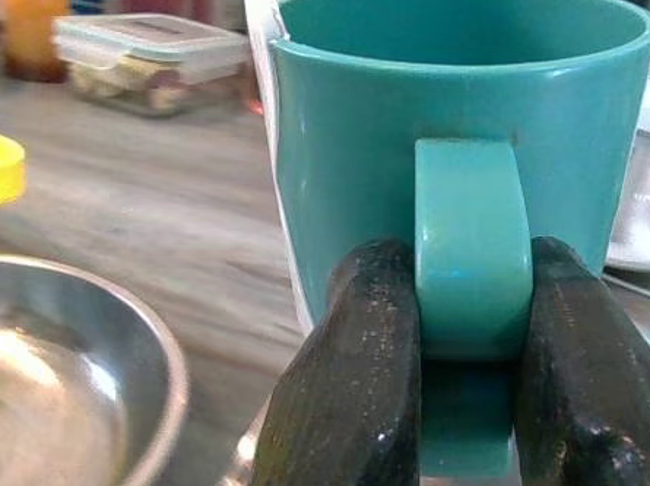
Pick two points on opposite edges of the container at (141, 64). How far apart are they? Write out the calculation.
Actual span ≈ 14.6 cm
Endpoints: (70, 64), (243, 64)
Apparent span = 243 - 70 = 173 px
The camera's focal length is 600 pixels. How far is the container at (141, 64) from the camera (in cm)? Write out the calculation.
Distance = focal length × actual span / apparent span = 600 × 14.6 / 173 = 50.6 cm
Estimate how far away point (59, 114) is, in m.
0.464
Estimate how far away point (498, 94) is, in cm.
8.7
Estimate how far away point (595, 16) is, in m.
0.136
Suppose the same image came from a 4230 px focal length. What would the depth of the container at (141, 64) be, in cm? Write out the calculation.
Distance = focal length × actual span / apparent span = 4230 × 14.6 / 173 = 357.0 cm
